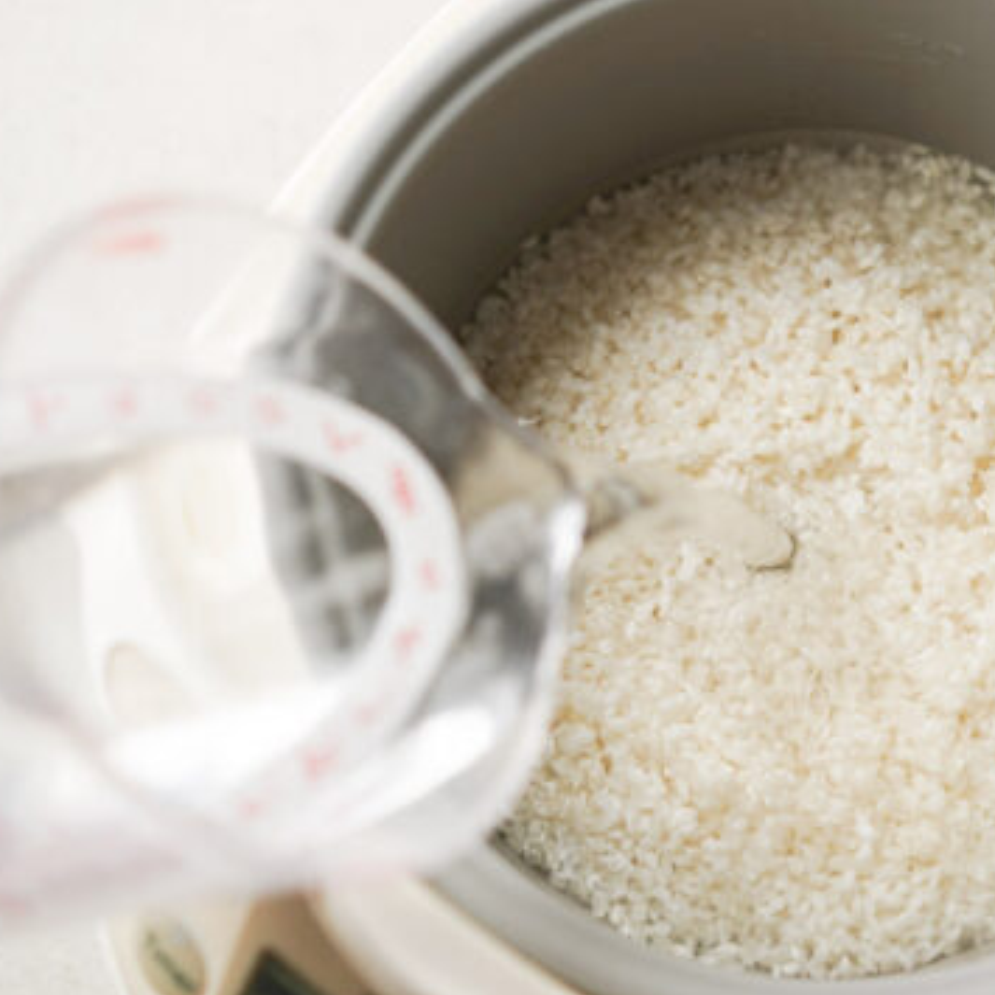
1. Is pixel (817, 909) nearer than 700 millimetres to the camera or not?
Yep
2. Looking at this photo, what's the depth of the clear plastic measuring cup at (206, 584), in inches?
16.6 inches, roughly.
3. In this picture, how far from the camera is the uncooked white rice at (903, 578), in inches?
About 20.2 inches from the camera.
